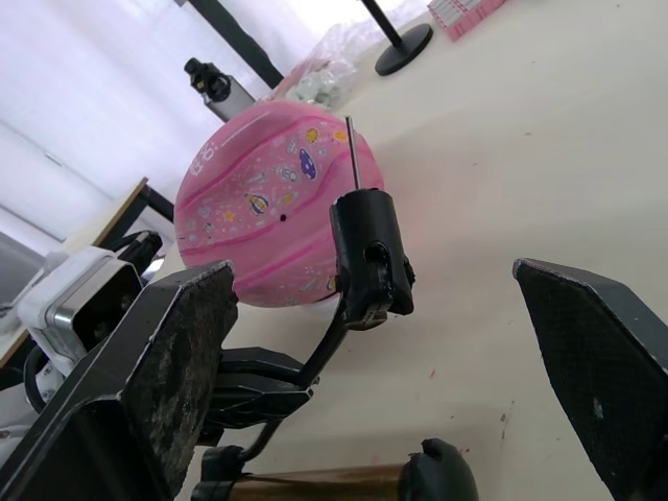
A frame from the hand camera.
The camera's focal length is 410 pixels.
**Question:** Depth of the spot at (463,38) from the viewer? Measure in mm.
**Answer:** 505 millimeters

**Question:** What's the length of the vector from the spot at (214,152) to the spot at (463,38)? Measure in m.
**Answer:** 0.363 meters

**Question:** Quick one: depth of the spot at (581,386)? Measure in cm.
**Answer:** 7.6 centimeters

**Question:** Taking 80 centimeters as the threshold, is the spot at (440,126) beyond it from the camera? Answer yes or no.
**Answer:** No

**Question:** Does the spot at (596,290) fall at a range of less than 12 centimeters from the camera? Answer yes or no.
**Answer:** Yes

